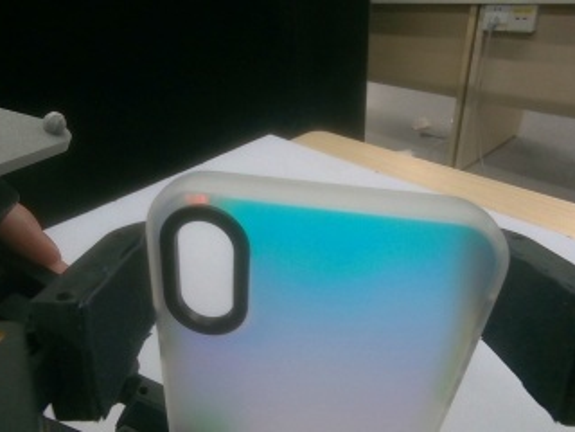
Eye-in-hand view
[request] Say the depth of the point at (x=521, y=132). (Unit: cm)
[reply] 206.0 centimetres.
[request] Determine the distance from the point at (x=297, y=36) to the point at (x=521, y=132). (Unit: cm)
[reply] 136.8 centimetres.
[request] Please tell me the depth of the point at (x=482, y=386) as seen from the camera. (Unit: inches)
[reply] 9.2 inches.
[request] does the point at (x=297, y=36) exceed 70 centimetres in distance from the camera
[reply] Yes.
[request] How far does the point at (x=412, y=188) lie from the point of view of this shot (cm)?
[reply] 43.5 centimetres.
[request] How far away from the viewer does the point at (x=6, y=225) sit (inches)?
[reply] 5.1 inches.
